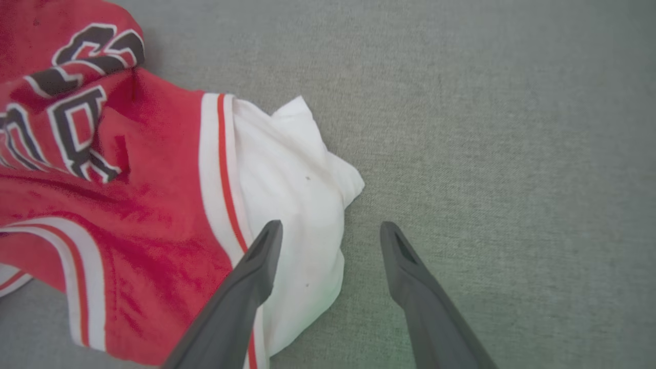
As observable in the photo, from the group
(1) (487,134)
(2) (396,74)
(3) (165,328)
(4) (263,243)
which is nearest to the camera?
(4) (263,243)

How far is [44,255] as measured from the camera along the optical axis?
0.417 ft

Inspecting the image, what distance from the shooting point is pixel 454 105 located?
0.156 meters

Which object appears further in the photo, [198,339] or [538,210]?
[538,210]

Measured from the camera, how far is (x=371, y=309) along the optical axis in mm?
124

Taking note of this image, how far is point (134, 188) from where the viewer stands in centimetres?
13.6

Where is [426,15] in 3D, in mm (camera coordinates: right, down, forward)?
(75, -127, 188)

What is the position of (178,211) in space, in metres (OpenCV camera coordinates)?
(-0.076, 0.014, 0.130)

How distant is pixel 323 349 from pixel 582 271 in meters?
0.133

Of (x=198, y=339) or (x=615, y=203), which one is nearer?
(x=198, y=339)

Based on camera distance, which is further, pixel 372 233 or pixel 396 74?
pixel 396 74

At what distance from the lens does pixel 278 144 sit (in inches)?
5.03

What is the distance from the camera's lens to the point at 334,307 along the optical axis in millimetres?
126

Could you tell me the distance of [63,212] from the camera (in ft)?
0.460

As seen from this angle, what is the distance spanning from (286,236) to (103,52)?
0.570 ft

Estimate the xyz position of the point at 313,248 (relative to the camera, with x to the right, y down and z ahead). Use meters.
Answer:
(-0.006, 0.029, 0.116)

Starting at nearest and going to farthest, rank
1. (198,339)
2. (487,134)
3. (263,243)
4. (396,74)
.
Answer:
(198,339) → (263,243) → (487,134) → (396,74)

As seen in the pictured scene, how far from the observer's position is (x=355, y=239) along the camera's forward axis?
0.134 m

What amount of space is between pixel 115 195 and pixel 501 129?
0.730ft

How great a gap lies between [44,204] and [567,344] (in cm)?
28.6

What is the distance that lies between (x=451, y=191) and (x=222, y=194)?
120mm

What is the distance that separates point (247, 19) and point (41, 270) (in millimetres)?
215

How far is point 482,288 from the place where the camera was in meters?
0.122
